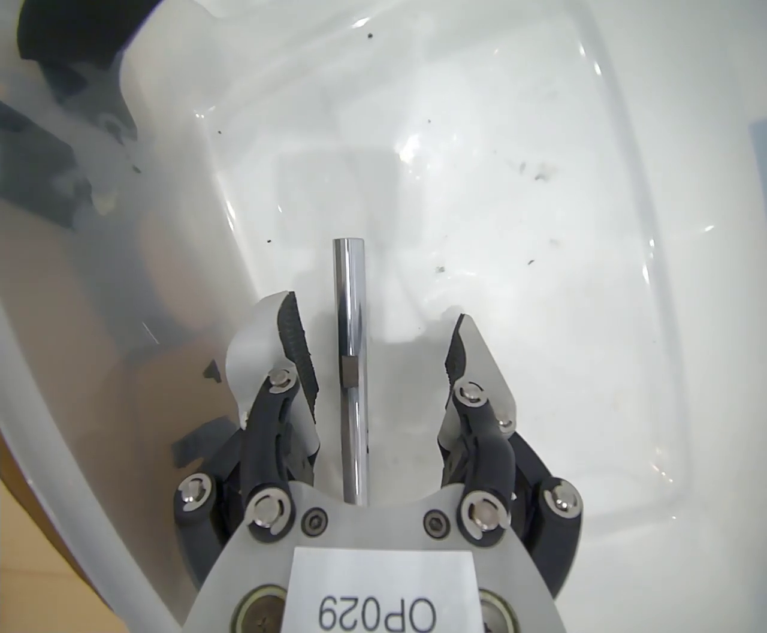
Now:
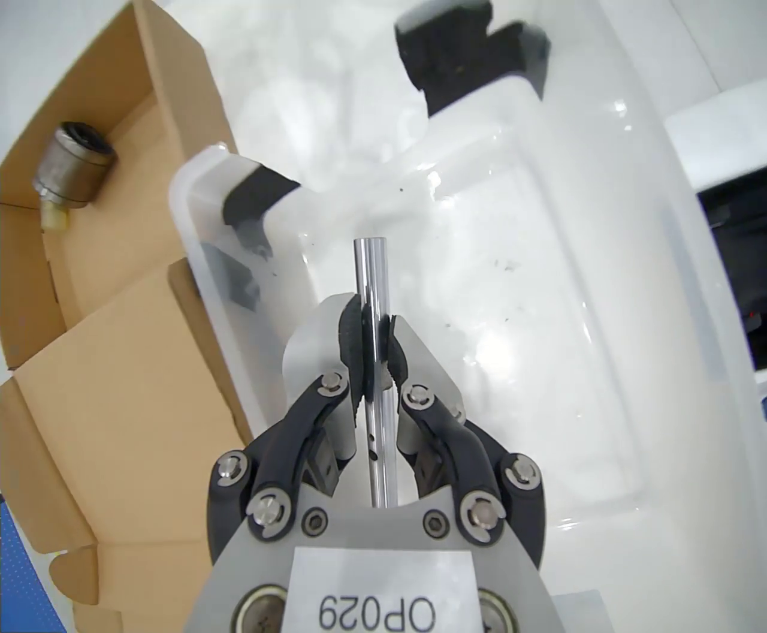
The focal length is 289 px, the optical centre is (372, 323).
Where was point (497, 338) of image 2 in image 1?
[514, 289]
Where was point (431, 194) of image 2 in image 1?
[421, 49]
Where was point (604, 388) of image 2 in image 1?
[655, 364]
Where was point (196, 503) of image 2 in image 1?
hidden
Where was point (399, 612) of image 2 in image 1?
on the gripper
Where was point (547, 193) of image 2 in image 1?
[602, 60]
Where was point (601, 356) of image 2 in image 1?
[657, 319]
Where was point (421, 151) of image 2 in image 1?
out of view
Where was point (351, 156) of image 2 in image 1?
out of view
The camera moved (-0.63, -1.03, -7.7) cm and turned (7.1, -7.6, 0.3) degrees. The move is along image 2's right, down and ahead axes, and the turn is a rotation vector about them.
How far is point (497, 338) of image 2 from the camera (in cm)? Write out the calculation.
Match in image 1: (514, 289)
Lens distortion: small
With the camera's turn undone = (514, 289) rotated by (-7.1, 7.6, -0.3) degrees = (564, 323)
Disparity in x = 564 − 497 = 67 px
Pixels from centre = 564 − 372 = 192 px
Depth = (focal length × move right − pixels from centre × move ahead) / disparity = (289 × (-0.63) − 192 × (-7.7)) / 67 = (-182.07 − (-1478.4)) / 67 = 1296.33 / 67 = 19.3 cm
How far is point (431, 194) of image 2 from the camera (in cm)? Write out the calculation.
Match in image 1: (421, 49)
Lens distortion: too large to triangulate
Depth by eye ≈ 19.9 cm
